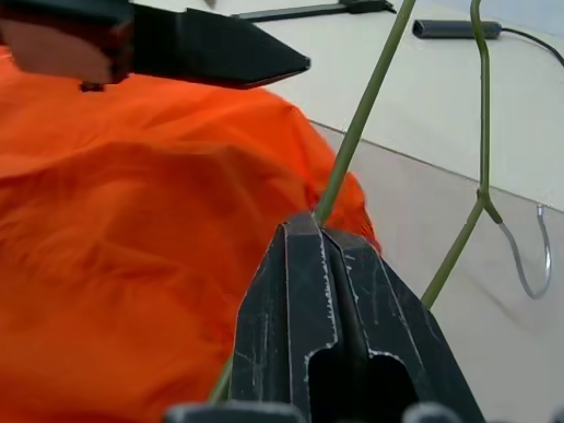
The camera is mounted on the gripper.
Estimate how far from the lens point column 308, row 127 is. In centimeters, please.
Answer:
Approximately 27.5 cm.
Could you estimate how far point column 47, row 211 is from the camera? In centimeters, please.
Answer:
Approximately 20.3 cm.
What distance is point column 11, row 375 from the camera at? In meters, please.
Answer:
Approximately 0.157 m.
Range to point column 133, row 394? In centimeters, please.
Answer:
Approximately 15.7 cm.
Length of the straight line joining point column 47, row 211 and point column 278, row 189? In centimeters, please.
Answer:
Approximately 11.2 cm.
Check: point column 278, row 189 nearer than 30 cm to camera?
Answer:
Yes.
